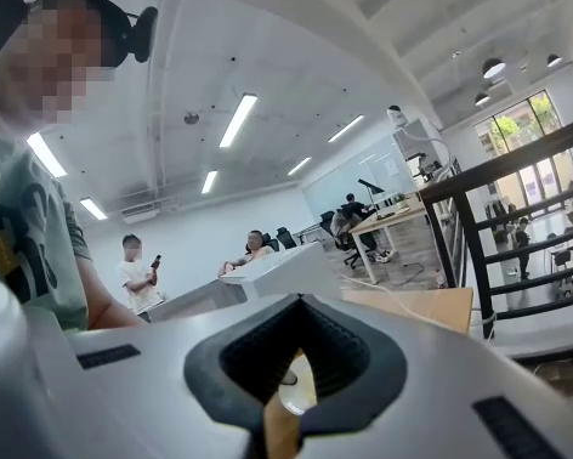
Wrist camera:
Question: Now find how far the point at (152, 170) is from the point at (330, 132). In cm, please.
Answer: about 539 centimetres

Question: how far away is the point at (264, 278) from the point at (300, 285)
In cm, please.
Answer: about 13 centimetres

Question: I want to know how far the point at (176, 146) is from the camera. In cm, please.
Answer: about 352 centimetres

